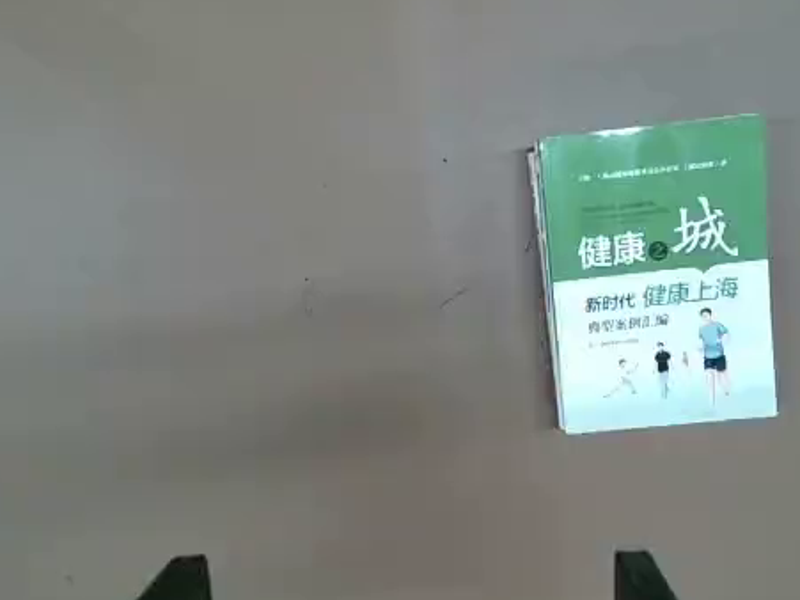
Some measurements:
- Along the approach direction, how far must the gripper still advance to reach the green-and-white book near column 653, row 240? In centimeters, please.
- Approximately 39.4 cm
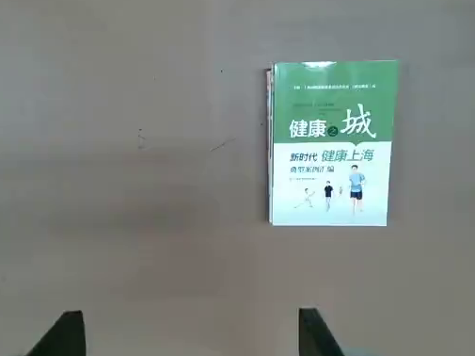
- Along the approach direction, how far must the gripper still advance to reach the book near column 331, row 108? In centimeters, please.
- Approximately 38.0 cm
